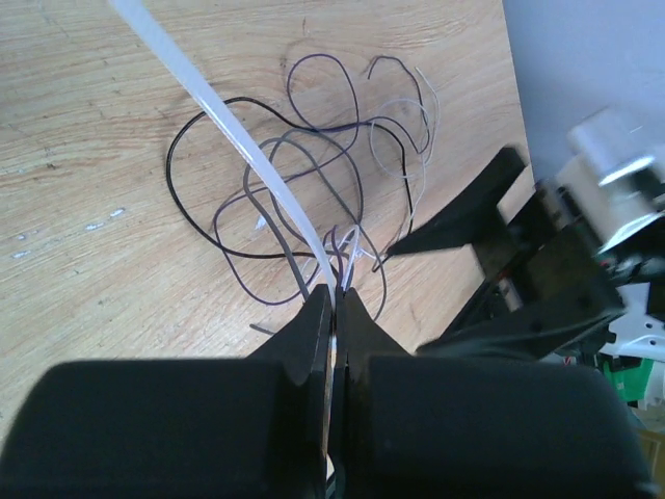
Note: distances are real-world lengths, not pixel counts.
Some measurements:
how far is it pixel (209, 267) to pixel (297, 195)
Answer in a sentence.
The distance from pixel (209, 267) to pixel (297, 195) is 3.9 inches.
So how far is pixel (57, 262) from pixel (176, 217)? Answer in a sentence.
Pixel (57, 262) and pixel (176, 217) sit about 2.9 inches from each other.
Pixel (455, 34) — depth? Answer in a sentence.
Pixel (455, 34) is at a depth of 20.0 inches.
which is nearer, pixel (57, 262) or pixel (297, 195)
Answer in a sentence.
Comparing how far pixel (57, 262) and pixel (297, 195) are from the camera, the nearer is pixel (57, 262).
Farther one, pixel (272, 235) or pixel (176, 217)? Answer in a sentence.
Between pixel (176, 217) and pixel (272, 235), the one that lies farther from the camera is pixel (272, 235).
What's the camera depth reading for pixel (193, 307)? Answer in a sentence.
The z-distance from the camera to pixel (193, 307) is 11.3 inches.
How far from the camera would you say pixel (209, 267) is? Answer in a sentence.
The distance from the camera to pixel (209, 267) is 11.5 inches.
